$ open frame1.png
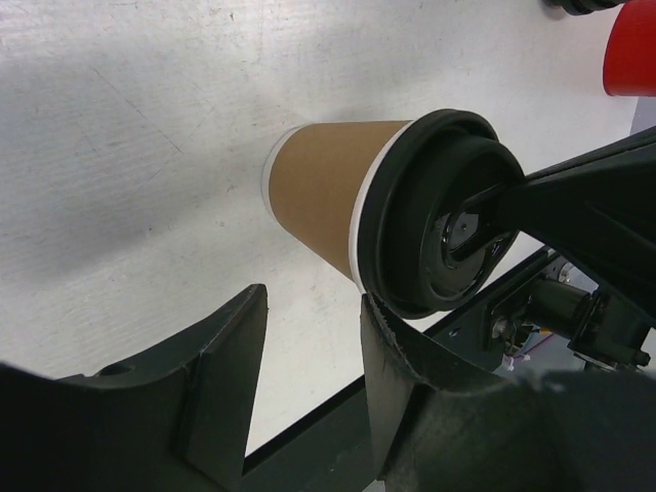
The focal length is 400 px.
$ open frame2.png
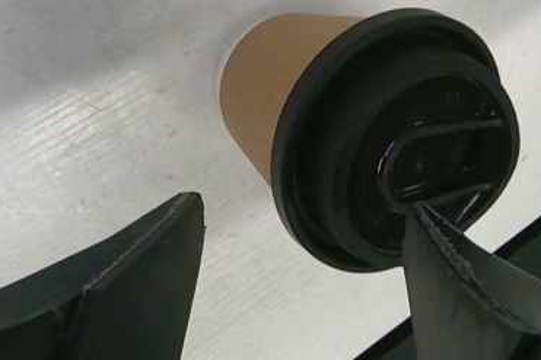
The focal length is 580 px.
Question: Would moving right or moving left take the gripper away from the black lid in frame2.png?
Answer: left

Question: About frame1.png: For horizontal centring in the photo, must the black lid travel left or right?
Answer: left

